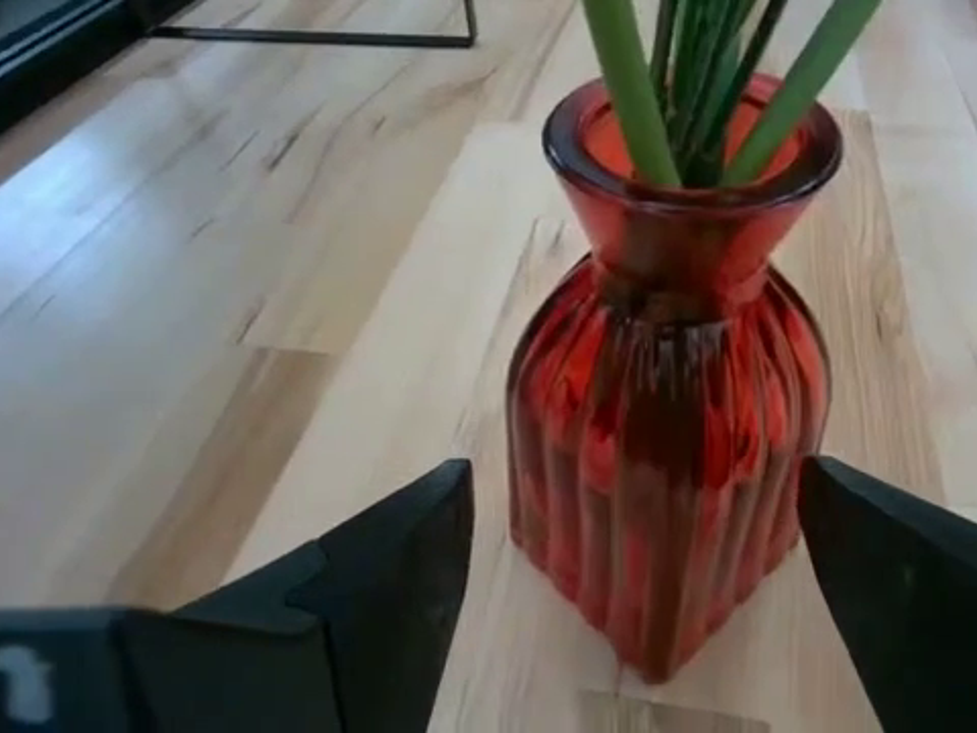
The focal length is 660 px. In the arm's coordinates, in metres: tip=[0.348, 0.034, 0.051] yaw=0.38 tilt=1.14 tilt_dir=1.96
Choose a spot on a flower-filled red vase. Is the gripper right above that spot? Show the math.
Flower-filled red vase: at (664, 436)
Where the gripper would land: (641, 523)
Offset right in the image: about 0.004 m
Offset up in the image: about 0.007 m
Image right, in the arm's axes = (cos(yaw), sin(yaw)) = (cos(0.38), sin(0.38)) = (0.929, 0.371)
Image up, in the arm's axes = (-sin(yaw), cos(yaw)) = (-0.371, 0.929)
Move = offset right * image right + offset up * image up = 0.004 * (0.929, 0.371) + 0.007 * (-0.371, 0.929) = (0.001, 0.008) m
Goal = tip + move = (0.348, 0.034) + (0.001, 0.008) = (0.349, 0.042) m
Length of the move = sqrt(0.001^2 + 0.008^2) = 0.008 m
Lined up (within 0.02 m)? 0.008 < 0.02, so yes
